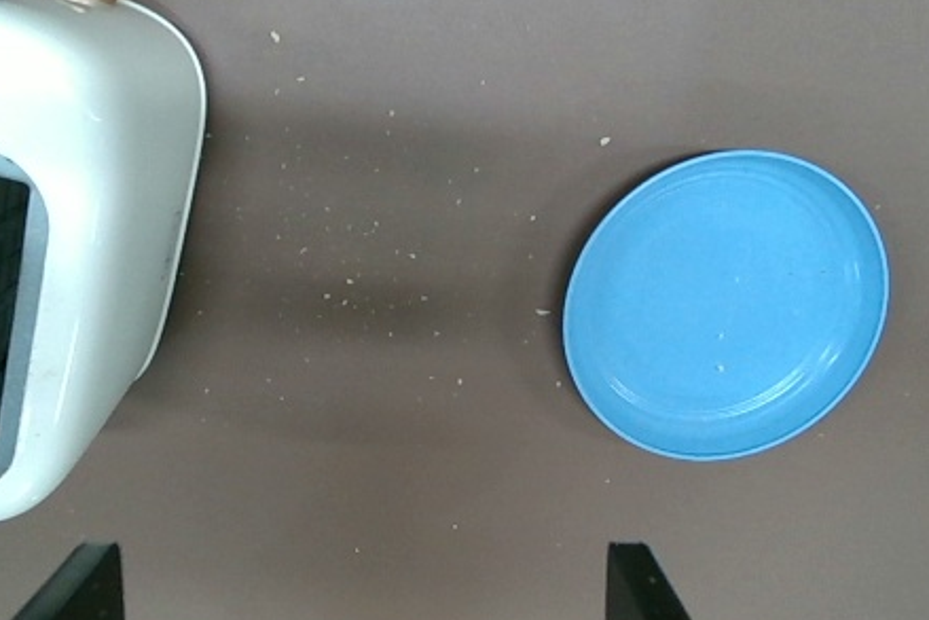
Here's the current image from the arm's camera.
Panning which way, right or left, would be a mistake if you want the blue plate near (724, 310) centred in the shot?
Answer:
left
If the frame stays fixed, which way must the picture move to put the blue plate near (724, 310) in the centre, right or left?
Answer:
left
